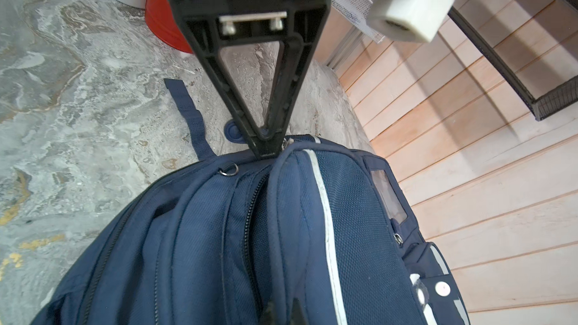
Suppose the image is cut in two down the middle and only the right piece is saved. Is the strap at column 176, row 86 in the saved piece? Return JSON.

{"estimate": "no"}

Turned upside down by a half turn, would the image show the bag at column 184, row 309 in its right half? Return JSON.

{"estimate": "yes"}

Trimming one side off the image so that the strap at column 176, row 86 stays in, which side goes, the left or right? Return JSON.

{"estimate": "right"}

